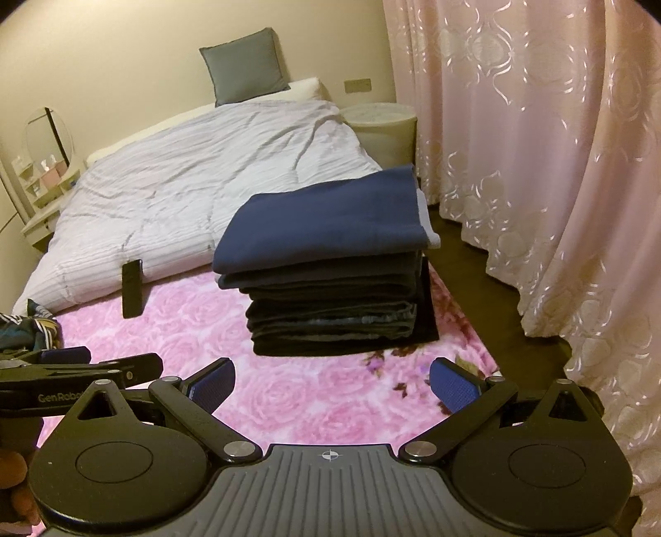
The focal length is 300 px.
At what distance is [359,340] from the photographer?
0.600 m

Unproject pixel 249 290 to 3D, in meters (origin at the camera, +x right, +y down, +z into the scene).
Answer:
(-0.140, 0.006, 0.543)

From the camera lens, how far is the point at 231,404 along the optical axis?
553mm

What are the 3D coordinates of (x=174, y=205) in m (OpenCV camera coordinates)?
(-0.544, -0.289, 0.977)

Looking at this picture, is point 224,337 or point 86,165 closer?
point 224,337

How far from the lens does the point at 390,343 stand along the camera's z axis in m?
0.582

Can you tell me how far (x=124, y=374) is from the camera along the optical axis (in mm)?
161

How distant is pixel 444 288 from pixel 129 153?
1470 mm

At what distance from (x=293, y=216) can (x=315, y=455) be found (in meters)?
0.501

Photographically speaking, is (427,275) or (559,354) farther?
(559,354)

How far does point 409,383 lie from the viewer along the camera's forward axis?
0.508m

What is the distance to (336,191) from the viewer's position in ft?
1.835

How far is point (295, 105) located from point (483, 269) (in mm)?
1203

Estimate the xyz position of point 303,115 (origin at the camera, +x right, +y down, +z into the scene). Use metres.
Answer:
(-0.105, -0.751, 1.194)

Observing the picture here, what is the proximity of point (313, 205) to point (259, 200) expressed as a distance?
0.144 m

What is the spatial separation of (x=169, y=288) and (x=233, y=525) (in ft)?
2.939

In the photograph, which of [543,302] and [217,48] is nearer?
[543,302]

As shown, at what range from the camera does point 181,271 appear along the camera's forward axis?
82.3 cm

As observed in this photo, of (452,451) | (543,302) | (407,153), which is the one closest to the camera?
(452,451)

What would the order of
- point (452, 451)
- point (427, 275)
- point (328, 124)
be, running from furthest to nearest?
point (328, 124) > point (427, 275) > point (452, 451)

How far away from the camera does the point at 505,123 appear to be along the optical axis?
0.898m

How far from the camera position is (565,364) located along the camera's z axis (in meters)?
0.935

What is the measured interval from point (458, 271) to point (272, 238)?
112.9 cm
